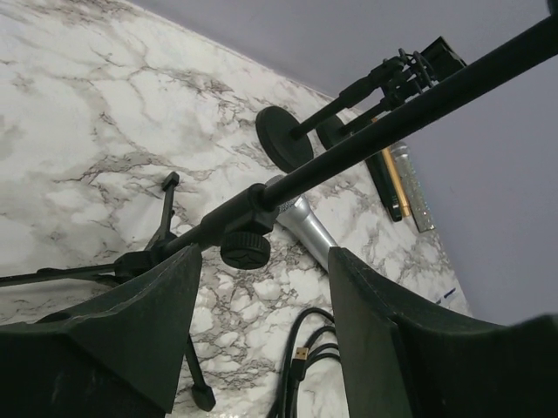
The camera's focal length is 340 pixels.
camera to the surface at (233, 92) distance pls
45.9 centimetres
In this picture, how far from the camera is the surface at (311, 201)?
49.9 centimetres
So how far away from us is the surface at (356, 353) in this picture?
7.0 centimetres
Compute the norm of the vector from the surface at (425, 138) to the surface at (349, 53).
46.4 centimetres
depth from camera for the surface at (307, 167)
13.6 centimetres
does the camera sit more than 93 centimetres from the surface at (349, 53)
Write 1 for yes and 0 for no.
0
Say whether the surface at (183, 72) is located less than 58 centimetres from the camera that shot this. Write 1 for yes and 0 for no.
1
